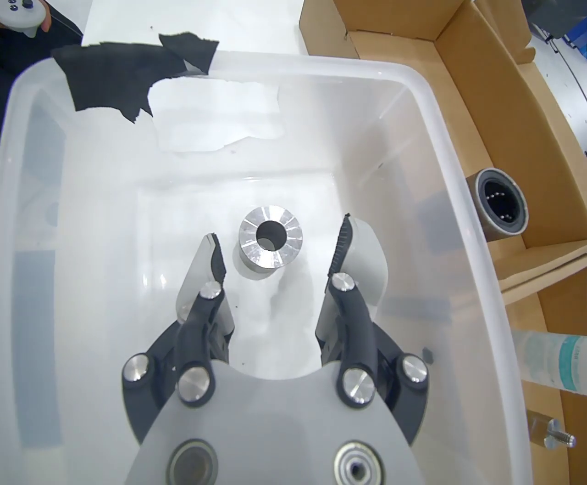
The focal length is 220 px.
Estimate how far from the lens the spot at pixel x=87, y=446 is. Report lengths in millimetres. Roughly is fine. 120 mm
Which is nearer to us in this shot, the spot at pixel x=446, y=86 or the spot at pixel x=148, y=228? the spot at pixel x=148, y=228
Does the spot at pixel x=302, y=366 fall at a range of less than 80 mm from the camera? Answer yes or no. no
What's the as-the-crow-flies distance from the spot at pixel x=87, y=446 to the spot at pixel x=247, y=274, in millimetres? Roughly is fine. 147 mm
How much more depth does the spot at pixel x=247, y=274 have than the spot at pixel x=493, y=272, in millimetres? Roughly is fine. 78 mm
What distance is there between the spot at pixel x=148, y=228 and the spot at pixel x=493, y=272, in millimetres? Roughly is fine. 211 mm
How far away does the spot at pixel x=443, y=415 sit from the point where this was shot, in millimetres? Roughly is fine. 113 mm
